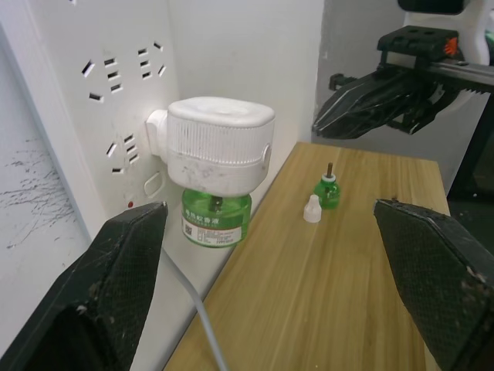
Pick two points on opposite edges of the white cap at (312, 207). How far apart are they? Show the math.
Actual span: about 4.1 cm
Edge pixels: (312, 195), (312, 222)
Apparent span = 222 - 195 = 27 px
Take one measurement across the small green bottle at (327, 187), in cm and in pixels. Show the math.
Actual span: about 3.7 cm
Edge pixels: (314, 191), (337, 184)
Apparent span = sqrt((337 - 314)^2 + (191 - 184)^2) = 24 px
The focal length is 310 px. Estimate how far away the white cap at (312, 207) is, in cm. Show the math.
Depth = focal length * actual span / apparent span = 310 * 4.1 / 27 = 47.1 cm
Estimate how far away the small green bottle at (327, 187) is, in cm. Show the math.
Depth = focal length * actual span / apparent span = 310 * 3.7 / 24 = 47.8 cm
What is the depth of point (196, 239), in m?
0.201
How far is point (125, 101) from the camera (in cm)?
17.2
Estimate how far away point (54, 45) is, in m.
0.130
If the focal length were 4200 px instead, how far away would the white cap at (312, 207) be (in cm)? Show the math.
Depth = focal length * actual span / apparent span = 4200 * 4.1 / 27 = 637.8 cm
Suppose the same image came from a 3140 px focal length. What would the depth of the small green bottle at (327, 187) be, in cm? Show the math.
Depth = focal length * actual span / apparent span = 3140 * 3.7 / 24 = 484.1 cm
